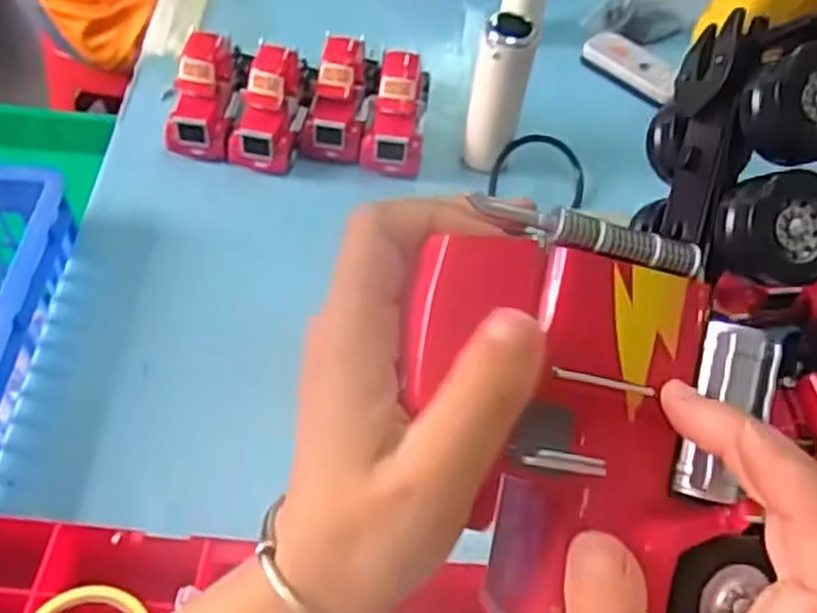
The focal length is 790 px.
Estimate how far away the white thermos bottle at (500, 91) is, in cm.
97.2
